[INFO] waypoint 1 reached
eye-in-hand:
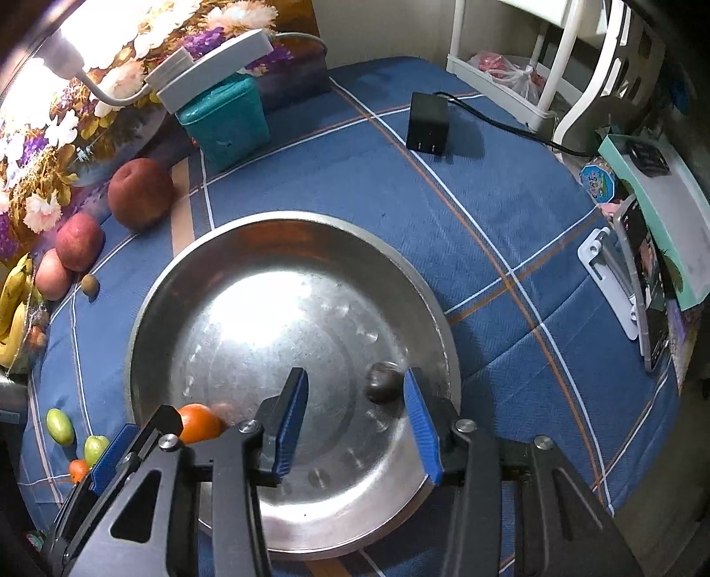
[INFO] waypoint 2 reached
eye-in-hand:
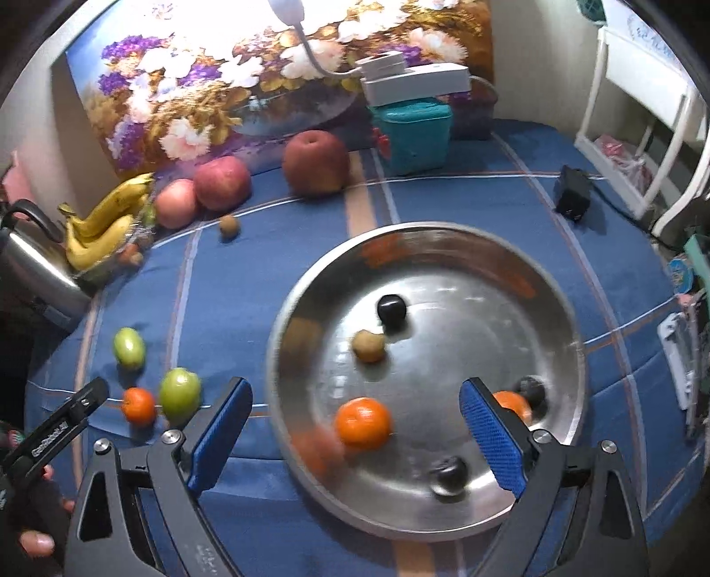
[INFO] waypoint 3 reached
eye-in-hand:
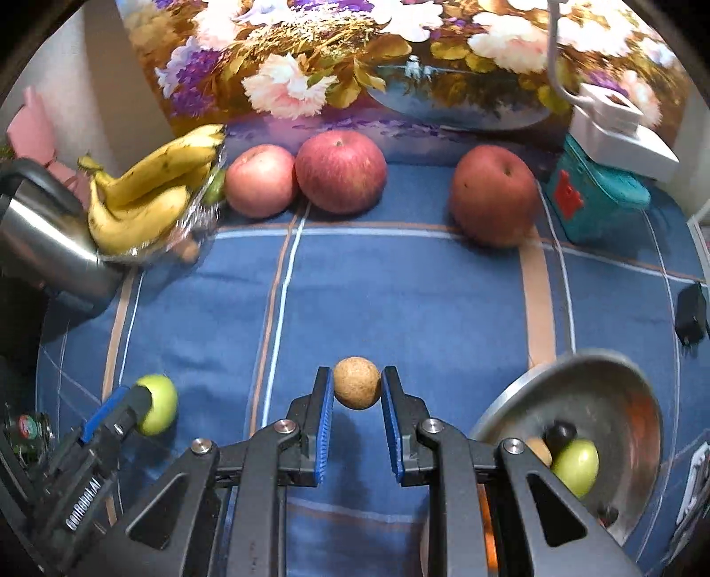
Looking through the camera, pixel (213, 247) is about twenty-four centimetres away.
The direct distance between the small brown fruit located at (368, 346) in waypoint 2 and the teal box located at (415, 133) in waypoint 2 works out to twenty-two centimetres.
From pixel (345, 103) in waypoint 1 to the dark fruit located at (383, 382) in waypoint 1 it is thirty-one centimetres.
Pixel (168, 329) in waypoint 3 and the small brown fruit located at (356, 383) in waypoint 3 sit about twenty-one centimetres from each other.
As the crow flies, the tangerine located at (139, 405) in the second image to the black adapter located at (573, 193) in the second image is forty-nine centimetres.
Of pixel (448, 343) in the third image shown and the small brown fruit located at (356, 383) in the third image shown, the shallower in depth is the small brown fruit located at (356, 383) in the third image shown.
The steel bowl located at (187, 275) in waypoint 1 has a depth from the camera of eighteen centimetres.
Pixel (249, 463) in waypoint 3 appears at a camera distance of six centimetres.
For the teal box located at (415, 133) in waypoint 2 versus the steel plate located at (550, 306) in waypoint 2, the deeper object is the teal box.
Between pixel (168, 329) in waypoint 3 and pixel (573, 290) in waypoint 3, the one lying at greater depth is pixel (168, 329) in waypoint 3.
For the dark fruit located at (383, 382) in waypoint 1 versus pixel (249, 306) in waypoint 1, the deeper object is pixel (249, 306) in waypoint 1.
